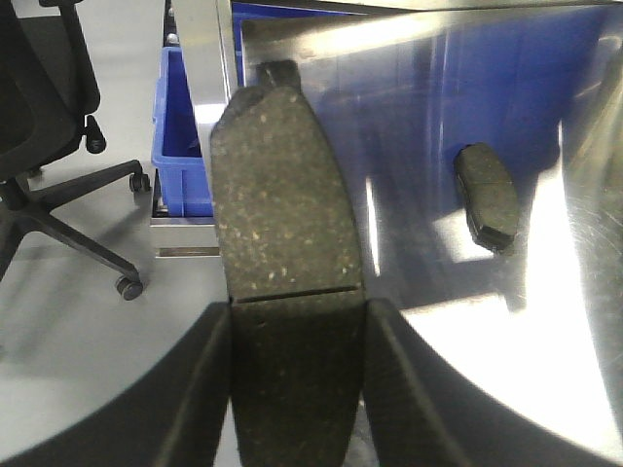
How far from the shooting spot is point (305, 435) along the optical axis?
130mm

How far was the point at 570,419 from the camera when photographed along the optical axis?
268 millimetres

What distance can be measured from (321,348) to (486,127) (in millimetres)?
372

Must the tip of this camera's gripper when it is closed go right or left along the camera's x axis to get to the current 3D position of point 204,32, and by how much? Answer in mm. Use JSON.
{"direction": "left", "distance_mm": 111}

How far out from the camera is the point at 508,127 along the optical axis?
0.441 metres

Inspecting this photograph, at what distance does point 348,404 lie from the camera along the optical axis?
128 mm

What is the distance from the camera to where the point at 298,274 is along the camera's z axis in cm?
12.5

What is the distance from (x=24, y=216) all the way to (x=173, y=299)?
39.6cm

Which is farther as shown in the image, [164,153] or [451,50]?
[164,153]

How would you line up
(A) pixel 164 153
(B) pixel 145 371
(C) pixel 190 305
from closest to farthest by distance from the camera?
1. (A) pixel 164 153
2. (B) pixel 145 371
3. (C) pixel 190 305

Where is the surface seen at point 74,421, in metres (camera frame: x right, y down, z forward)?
(-0.474, 0.444, 1.015)

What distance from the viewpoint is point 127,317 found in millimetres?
1159

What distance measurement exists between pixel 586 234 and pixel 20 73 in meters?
0.834

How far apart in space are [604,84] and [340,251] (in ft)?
1.604

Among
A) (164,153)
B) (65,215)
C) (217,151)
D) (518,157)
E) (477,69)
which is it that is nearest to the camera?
(217,151)

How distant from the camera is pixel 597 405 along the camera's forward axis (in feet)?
0.899

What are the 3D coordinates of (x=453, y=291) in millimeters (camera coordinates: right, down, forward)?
(104, 54, 325)

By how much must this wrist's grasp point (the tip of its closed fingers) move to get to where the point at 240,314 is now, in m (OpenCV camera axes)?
(-0.016, -0.003, 0.004)

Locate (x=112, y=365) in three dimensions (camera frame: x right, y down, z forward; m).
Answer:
(-0.423, 0.349, 1.090)

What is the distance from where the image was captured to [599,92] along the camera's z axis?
47.8cm

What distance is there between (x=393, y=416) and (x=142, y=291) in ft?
3.914

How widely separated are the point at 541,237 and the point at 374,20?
0.334m

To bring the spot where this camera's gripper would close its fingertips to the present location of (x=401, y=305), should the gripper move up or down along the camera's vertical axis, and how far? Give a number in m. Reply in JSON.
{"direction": "down", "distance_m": 0.033}

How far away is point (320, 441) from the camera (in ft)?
0.427

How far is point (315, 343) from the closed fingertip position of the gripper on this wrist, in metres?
0.008

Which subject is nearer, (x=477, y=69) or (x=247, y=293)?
(x=247, y=293)

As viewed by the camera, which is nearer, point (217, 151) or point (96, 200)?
point (217, 151)
